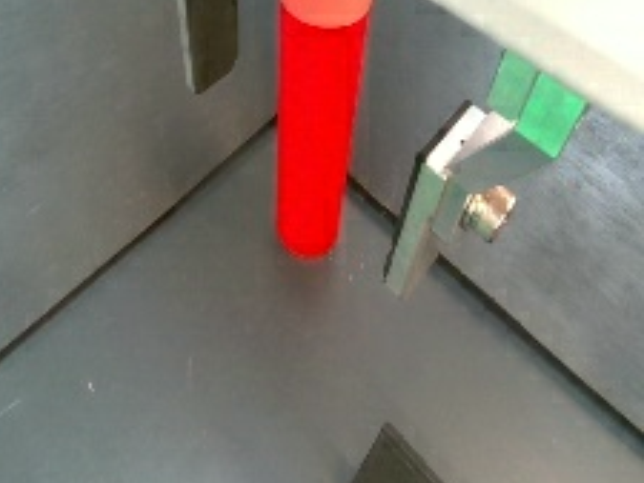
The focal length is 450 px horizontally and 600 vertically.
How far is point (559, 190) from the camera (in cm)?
29.7
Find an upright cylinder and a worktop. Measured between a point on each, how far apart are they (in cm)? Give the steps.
Upright cylinder: pixel (319, 112), depth ≈ 25.8 cm
Worktop: pixel (113, 421), depth ≈ 28.6 cm
Offset in the image plane ≈ 19.2 cm
Depth offset = 28.6 - 25.8 = 2.8 cm
Straight-line distance = √(offset in the image plane² + depth offset²) = √(19.2² + 2.8²) = 19.4 cm
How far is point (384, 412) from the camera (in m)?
0.289
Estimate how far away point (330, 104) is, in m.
0.255
